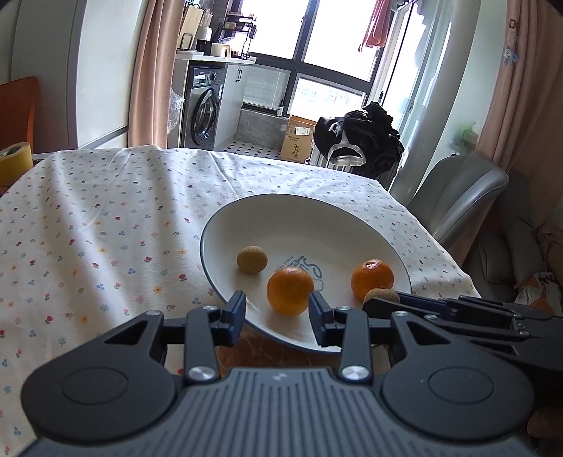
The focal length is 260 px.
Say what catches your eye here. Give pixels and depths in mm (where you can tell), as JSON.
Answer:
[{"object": "small brown fruit", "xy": [251, 259], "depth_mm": 240}, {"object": "grey chair", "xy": [461, 197]}, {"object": "orange", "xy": [290, 290], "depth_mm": 203}, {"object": "white plate", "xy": [352, 218], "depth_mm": 317}, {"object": "worktop", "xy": [88, 228], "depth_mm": 237}]

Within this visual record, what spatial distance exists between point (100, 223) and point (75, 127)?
73.7 centimetres

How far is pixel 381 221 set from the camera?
0.408 meters

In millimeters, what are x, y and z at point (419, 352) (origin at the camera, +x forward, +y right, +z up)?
(62, 41, -34)

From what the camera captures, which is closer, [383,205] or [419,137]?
[383,205]

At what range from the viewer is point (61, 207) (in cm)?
23.9

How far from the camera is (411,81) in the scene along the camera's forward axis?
1332mm

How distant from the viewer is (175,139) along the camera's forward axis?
148.4 cm

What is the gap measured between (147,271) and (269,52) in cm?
288.8

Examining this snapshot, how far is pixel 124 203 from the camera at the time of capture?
0.959 ft

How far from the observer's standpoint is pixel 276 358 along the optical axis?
171 mm

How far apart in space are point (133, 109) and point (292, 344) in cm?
119.2

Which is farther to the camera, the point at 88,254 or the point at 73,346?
the point at 88,254

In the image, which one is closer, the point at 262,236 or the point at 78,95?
the point at 262,236

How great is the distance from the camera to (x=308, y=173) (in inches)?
19.70

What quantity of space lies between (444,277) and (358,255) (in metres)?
0.158

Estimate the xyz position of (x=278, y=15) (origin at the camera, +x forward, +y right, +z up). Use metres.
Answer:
(2.060, 0.004, 2.330)

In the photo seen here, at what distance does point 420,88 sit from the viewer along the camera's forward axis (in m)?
1.222
